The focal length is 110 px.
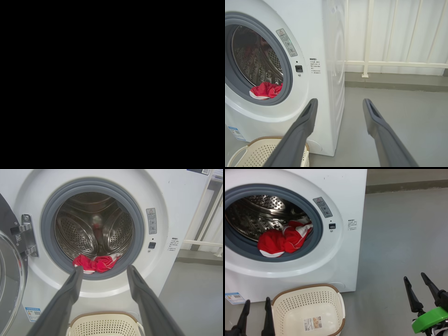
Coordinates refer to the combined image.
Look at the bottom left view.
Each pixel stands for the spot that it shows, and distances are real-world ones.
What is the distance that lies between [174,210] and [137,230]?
0.115 metres

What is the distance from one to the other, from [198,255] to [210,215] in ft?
1.477

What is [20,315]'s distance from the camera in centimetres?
51.0

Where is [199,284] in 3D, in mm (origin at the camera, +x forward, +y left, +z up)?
(944, -717, -261)

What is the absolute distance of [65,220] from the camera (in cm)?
62.3

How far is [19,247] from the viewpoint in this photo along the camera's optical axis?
0.921ft

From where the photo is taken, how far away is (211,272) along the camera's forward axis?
43.93 inches

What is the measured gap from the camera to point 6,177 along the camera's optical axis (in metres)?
0.242

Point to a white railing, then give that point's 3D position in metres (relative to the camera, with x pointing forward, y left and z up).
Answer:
(218, 245), at (1.363, -1.281, 0.087)

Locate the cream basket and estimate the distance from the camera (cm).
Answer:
(104, 324), 50.2 cm

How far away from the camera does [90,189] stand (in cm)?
28.5

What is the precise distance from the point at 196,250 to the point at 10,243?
180.5 centimetres

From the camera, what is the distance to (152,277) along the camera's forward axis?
0.426 m

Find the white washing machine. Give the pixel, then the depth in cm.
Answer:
(165, 197), 30.1 cm

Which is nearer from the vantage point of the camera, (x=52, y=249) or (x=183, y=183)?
(x=183, y=183)

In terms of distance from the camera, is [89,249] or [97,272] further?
[89,249]

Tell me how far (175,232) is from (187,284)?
2.558ft

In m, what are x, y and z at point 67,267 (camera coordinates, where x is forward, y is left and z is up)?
(0.396, 0.157, -0.055)

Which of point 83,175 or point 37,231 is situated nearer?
point 83,175

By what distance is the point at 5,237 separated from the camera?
168 millimetres
